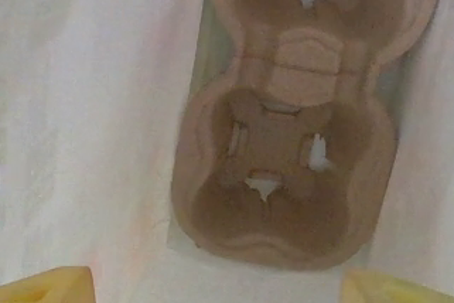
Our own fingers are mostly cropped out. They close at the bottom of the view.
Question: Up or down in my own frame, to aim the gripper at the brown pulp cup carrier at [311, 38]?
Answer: down

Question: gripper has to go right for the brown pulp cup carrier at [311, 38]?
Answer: Yes

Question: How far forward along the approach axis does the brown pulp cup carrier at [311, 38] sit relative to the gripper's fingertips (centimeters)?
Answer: 17.4

